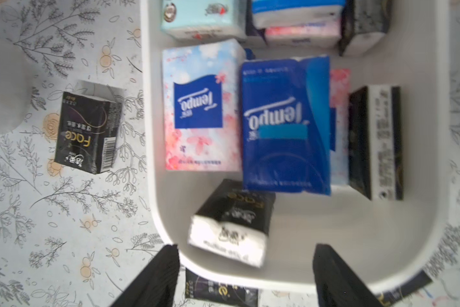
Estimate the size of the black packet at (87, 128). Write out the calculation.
True size ≈ 6.2 cm
Opposite edges: (81, 169), (93, 96)
Size in pixels = √((93 − 81)² + (169 − 96)²) = 74 px
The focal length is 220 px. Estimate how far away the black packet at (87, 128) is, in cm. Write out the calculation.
Distance = focal length × true size / size in pixels = 220 × 6.2 / 74 = 18.4 cm
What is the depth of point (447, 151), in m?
0.10
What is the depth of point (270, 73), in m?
0.12
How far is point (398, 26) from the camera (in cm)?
12.7
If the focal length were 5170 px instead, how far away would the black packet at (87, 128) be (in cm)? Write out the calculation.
Distance = focal length × true size / size in pixels = 5170 × 6.2 / 74 = 433.2 cm
